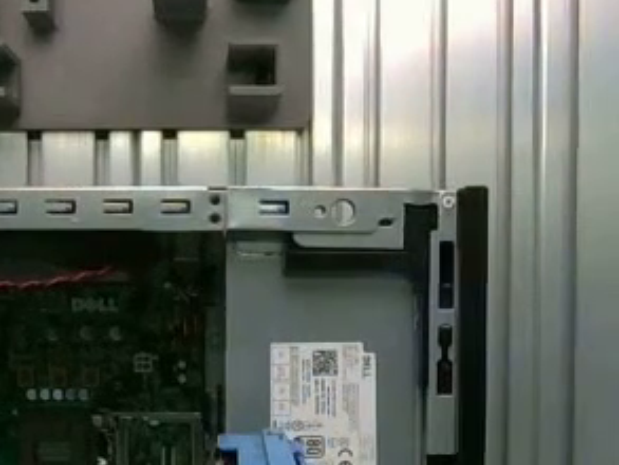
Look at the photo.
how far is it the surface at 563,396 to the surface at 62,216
about 32.8 centimetres
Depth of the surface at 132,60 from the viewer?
about 48.8 centimetres
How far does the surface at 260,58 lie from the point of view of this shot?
about 46.7 centimetres
